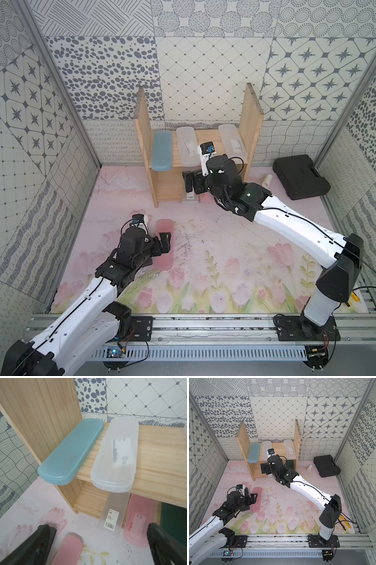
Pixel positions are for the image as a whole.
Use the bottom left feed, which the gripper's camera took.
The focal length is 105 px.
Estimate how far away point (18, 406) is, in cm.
16.8
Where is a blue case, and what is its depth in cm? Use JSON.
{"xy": [70, 451], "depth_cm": 22.6}
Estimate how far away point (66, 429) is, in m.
0.28
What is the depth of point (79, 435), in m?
0.26
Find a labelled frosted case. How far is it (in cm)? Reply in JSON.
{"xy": [112, 512], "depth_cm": 34.0}
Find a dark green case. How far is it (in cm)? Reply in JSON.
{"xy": [174, 523], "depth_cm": 30.0}
